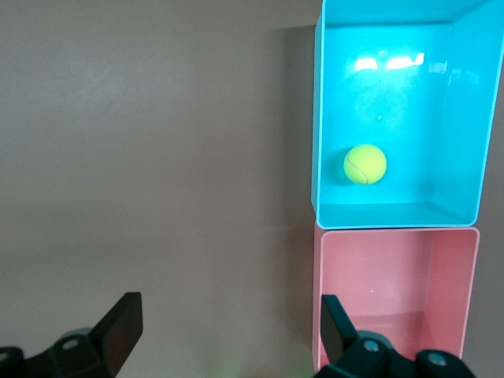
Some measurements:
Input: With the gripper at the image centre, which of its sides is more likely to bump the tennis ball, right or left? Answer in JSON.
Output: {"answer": "right"}
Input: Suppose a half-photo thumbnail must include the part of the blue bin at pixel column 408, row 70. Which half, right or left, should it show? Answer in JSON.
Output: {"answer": "right"}
